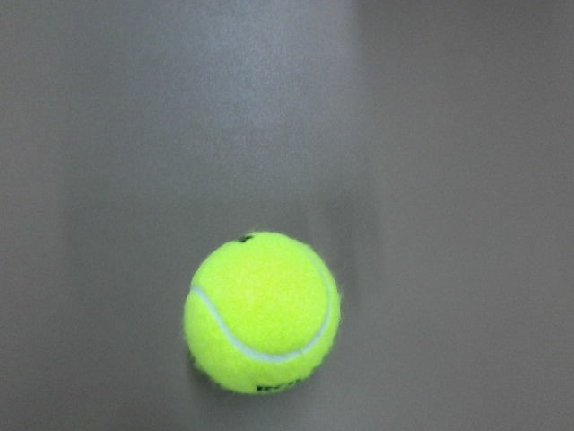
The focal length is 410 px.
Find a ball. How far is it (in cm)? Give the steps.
Position in the image: (262, 311)
Opposite edges: (261, 232), (261, 392)
Apparent size = 392 - 232 = 160 px
Actual size ≈ 6.4 cm
Depth = focal length × actual size / apparent size = 410 × 6.4 / 160 = 16.4 cm
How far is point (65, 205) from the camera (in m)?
0.212
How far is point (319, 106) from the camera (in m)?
0.239
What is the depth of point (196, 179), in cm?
22.3
